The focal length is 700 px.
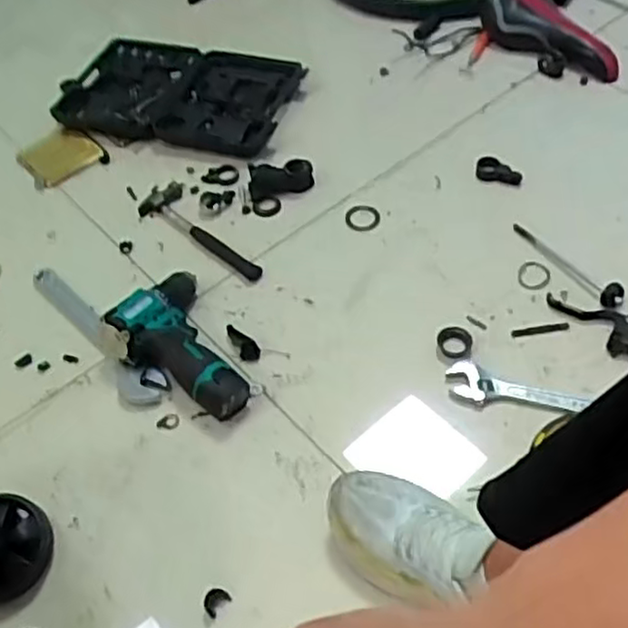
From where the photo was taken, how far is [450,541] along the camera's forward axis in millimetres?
620

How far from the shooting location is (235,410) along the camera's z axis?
803 millimetres

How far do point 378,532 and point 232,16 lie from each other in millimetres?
1088

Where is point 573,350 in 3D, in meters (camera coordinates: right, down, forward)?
(0.313, 0.044, 0.848)

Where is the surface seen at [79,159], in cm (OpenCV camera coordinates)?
(-37.0, -24.4, 109.6)

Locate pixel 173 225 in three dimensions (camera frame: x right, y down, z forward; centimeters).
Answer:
(-20.3, -12.8, 100.5)

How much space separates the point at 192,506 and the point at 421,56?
35.19 inches

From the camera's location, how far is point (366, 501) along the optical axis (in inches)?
26.64

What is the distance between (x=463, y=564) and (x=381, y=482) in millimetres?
123

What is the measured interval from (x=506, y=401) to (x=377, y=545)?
248mm

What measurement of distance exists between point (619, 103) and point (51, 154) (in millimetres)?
946

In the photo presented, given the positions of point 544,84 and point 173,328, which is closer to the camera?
point 173,328

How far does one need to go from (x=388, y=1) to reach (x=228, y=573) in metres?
1.01

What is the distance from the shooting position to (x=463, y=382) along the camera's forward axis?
824mm

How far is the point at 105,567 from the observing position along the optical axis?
717mm

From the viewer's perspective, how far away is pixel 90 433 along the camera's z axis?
82.0 cm

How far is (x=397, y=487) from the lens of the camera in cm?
67.9

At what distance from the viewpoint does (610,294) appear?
87.6 centimetres

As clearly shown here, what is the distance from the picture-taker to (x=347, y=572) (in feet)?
2.27

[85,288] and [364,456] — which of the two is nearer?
[364,456]

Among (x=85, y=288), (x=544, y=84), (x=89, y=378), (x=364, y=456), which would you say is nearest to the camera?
(x=364, y=456)

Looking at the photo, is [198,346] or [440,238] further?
[440,238]

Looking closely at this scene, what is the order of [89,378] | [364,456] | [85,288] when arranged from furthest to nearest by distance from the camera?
[85,288] → [89,378] → [364,456]
